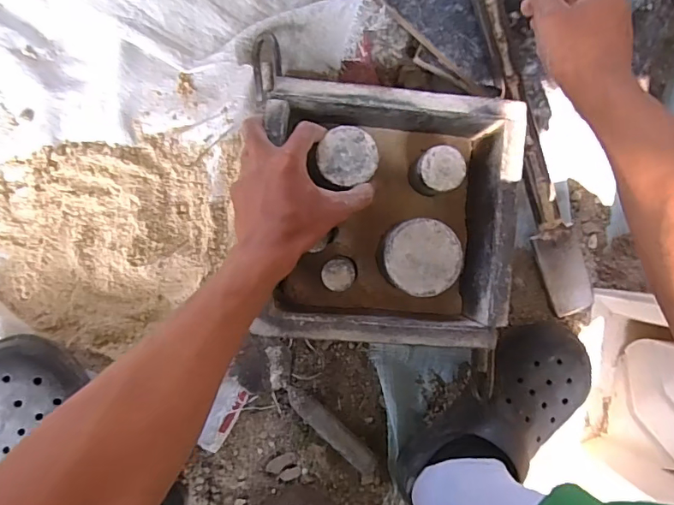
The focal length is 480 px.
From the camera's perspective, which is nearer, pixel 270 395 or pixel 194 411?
pixel 194 411

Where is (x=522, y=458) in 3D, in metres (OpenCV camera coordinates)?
(0.197, 0.218, 0.499)

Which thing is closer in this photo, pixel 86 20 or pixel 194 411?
pixel 194 411

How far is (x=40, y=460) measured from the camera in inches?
8.64

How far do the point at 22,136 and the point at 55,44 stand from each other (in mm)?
105

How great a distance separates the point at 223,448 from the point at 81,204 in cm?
31.9

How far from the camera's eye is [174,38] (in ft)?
1.726

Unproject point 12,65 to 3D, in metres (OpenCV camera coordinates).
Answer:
(-0.336, -0.194, 0.506)

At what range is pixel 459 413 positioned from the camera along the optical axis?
535 millimetres

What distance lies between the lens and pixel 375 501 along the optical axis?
58.1 cm

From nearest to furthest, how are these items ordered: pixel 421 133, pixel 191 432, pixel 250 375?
pixel 191 432
pixel 421 133
pixel 250 375

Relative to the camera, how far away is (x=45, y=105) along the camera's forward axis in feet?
1.686

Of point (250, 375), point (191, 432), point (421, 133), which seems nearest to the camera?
point (191, 432)

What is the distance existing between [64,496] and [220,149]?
392 millimetres

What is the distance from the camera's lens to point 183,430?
282mm

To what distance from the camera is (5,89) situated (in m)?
0.509

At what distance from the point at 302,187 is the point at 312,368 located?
0.257 metres

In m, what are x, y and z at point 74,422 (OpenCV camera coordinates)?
(-0.129, 0.084, 0.239)

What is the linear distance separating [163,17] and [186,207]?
8.07 inches

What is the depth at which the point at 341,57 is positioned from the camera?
1.705 feet

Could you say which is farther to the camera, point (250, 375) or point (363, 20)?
point (250, 375)

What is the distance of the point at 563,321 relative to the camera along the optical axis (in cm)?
57.9

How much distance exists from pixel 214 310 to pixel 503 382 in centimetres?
34.2
